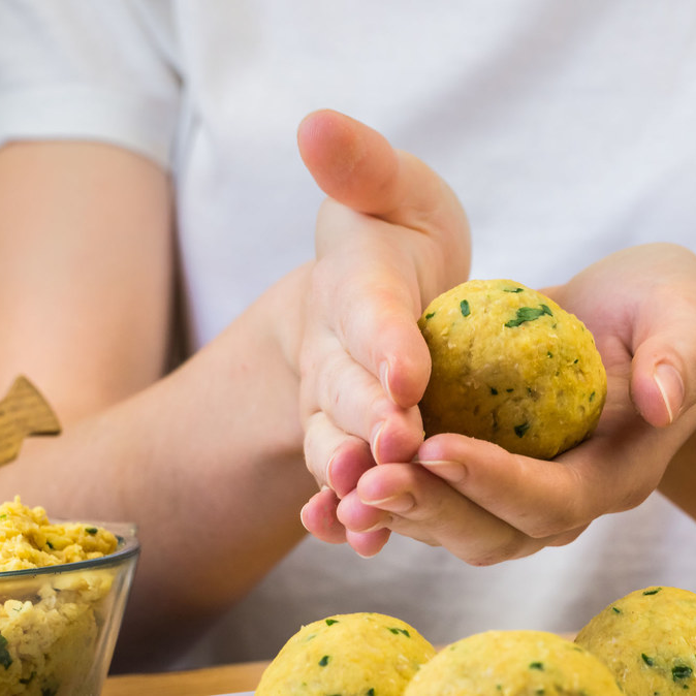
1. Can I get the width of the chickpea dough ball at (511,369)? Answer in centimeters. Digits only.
5.7
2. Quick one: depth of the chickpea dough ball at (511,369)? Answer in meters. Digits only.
0.423
